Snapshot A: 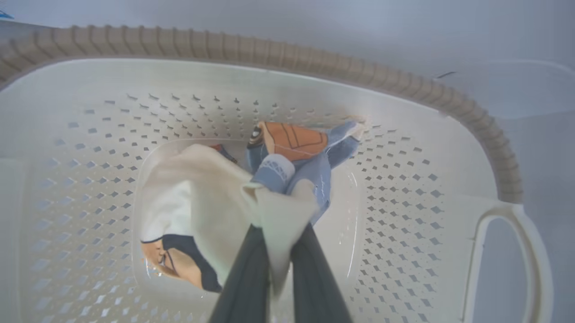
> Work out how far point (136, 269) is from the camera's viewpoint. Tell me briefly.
Estimated at 214 mm.
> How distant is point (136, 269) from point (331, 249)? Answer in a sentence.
They're about 206 mm apart.
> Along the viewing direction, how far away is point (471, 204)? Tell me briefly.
135 mm or so.
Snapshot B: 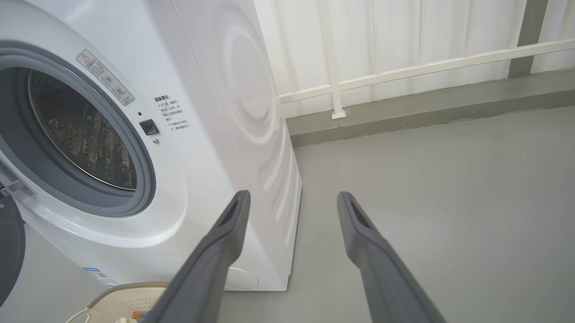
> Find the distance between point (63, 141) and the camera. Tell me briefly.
471 mm or so.
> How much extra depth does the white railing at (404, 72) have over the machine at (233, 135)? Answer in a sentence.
Depth difference is 603 mm.
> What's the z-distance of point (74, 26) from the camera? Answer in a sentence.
That's 235 mm.
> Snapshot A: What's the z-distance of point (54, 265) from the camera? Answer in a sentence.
The camera is 143 mm from point (54, 265).
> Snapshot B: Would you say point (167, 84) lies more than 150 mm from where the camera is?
Yes.
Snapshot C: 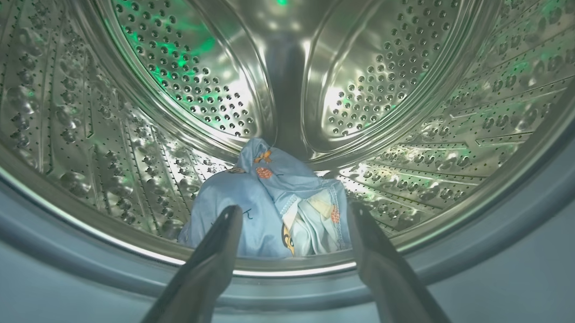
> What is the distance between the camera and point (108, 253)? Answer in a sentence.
I'd estimate 157 mm.
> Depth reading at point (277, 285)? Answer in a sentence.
The camera is 181 mm from point (277, 285).
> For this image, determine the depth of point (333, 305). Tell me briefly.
163 mm.
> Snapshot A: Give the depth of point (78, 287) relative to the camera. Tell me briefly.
Somewhere near 160 mm.
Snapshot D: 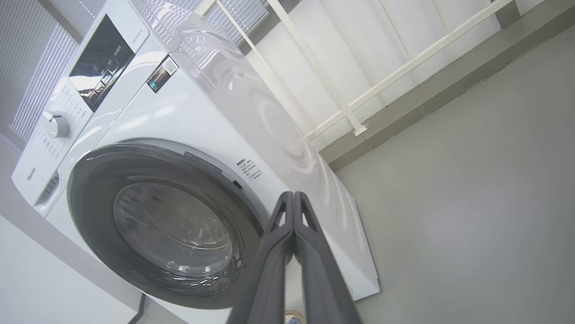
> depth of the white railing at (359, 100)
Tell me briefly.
Looks like 1133 mm.
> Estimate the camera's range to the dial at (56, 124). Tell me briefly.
Roughly 415 mm from the viewpoint.
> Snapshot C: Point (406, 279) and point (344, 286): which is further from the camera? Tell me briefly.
Probably point (344, 286).
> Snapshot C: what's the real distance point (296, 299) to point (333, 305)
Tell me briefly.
Around 24 mm, point to point.
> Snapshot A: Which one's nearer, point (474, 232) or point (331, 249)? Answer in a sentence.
Point (474, 232) is closer to the camera.
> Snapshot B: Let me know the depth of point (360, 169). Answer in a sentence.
It's roughly 845 mm from the lens.
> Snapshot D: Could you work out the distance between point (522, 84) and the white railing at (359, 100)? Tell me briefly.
Approximately 609 mm.
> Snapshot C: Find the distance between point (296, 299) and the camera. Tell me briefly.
Roughly 172 mm.
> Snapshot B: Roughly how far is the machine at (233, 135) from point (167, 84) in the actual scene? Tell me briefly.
123 mm
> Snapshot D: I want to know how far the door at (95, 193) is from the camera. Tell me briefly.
About 449 mm.
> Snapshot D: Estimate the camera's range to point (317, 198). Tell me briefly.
About 535 mm.
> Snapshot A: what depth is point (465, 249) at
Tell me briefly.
140 mm or so.
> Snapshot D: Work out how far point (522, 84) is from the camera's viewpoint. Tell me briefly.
756 mm from the camera.
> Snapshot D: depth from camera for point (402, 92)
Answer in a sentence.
Point (402, 92) sits about 1210 mm away.
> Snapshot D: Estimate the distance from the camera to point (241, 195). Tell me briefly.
Approximately 405 mm.
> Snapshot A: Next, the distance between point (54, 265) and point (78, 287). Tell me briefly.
Straight line: 31 mm.
